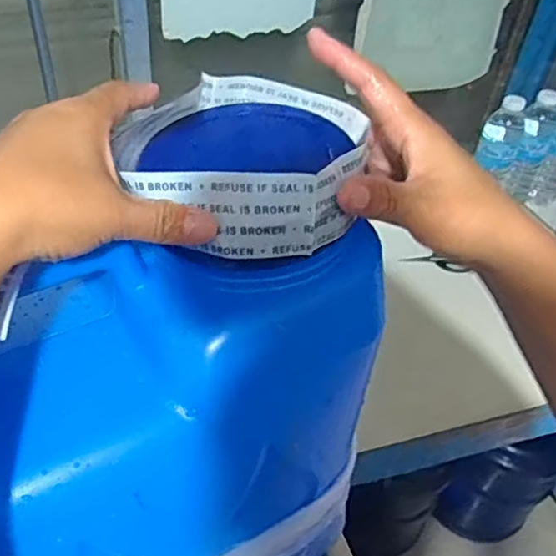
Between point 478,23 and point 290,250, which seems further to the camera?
point 478,23

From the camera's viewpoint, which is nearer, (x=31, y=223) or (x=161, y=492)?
(x=31, y=223)

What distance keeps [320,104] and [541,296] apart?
0.158 metres

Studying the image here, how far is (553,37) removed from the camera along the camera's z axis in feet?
3.640

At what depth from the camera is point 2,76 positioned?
0.729 meters

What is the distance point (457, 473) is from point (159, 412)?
118.8 cm

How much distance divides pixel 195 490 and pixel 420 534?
4.130 feet

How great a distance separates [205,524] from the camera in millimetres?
324

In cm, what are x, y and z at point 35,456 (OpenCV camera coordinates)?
(-11.4, 8.4, 26.2)

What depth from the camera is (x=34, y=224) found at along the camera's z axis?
0.208 meters

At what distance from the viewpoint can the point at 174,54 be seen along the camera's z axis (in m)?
0.738

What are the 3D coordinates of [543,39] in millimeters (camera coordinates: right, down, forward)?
(467, -425, 1131)

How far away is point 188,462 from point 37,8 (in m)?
0.465

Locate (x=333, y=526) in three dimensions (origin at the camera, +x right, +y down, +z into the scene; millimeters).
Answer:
(45, 209, 497)

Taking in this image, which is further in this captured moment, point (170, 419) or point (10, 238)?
point (170, 419)

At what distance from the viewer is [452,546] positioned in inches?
55.93

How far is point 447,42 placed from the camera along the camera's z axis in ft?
2.866

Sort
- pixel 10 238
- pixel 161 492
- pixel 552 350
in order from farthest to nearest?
1. pixel 552 350
2. pixel 161 492
3. pixel 10 238

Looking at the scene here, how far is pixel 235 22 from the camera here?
2.458ft

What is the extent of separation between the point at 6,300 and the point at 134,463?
10.3cm

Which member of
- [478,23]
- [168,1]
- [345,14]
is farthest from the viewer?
[345,14]

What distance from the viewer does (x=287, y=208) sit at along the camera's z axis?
0.271m

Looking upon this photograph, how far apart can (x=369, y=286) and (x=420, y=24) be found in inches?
24.23
